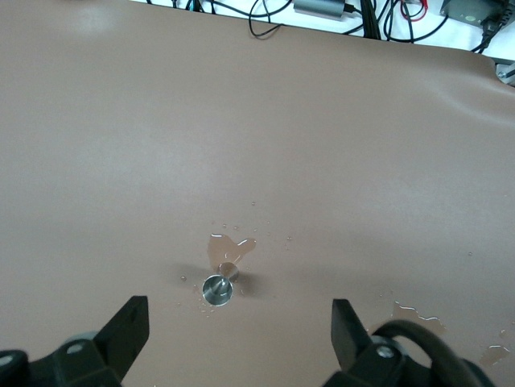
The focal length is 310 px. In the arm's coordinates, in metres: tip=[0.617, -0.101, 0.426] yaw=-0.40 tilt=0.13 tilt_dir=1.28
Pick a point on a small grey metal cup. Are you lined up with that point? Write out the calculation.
Small grey metal cup: at (217, 289)
Spot straight below the gripper: (259, 239)
Offset right in the picture ≈ -0.064 m
Offset up in the picture ≈ -0.067 m
Picture right, in the arm's axes = (cos(yaw), sin(yaw)) = (cos(-0.40), sin(-0.40)) = (0.921, -0.389)
Picture up, in the arm's axes = (-sin(yaw), cos(yaw)) = (0.389, 0.921)
Move = offset right × picture right + offset up × picture up = -0.064 × (0.921, -0.389) + (-0.067) × (0.389, 0.921) = (-0.085, -0.037) m
Target = tip + move = (0.617, -0.101) + (-0.085, -0.037) = (0.532, -0.138) m
Distance to move = √((-0.085)² + (-0.037)²) = 0.093 m
Lined up (within 0.02 m)? 0.093 ≥ 0.02, so no
